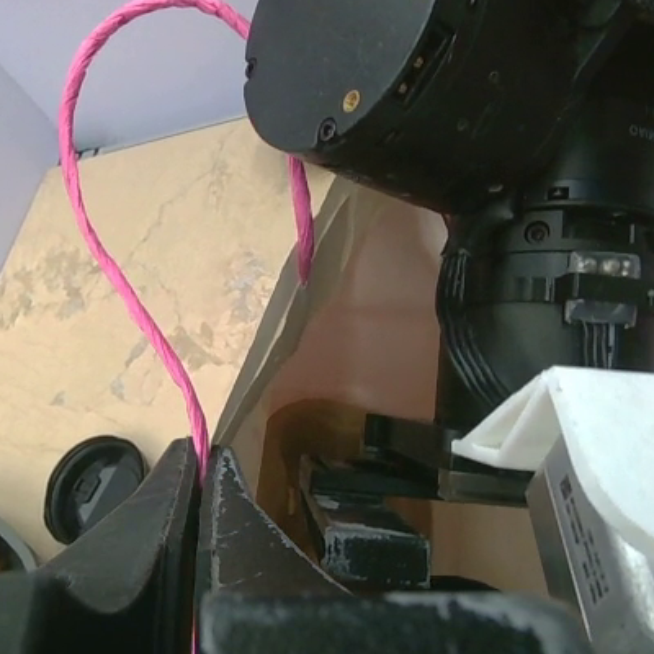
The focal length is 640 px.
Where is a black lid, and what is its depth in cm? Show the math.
Location: (95, 476)
Edge pixels: (45, 519), (133, 445)
Size in the image = √((133 − 45)² + (519 − 445)²) = 115 px
Actual size ≈ 9.0 cm
Depth = focal length × actual size ÷ size in the image = 640 × 9.0 ÷ 115 = 50.1 cm
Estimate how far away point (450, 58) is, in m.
0.120
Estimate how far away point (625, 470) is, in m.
0.081
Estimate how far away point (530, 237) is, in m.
0.159
